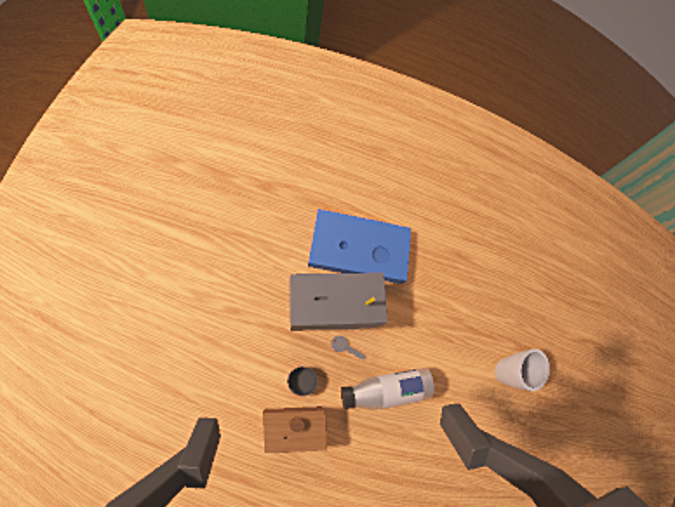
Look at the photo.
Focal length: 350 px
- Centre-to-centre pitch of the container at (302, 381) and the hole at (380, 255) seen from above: 20.3 cm
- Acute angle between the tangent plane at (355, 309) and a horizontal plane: 1°
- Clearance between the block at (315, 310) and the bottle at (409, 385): 6.5 cm
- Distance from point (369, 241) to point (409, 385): 20.5 cm
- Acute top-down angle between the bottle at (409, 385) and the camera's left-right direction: 8°
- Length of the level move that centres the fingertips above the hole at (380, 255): 20.9 cm
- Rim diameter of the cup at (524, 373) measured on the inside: 5.1 cm
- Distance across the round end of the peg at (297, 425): 1.7 cm
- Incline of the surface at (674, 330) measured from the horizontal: 0°
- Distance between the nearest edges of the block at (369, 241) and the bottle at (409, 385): 12.2 cm
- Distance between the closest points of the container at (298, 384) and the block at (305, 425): 1.7 cm
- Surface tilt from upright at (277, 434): 89°
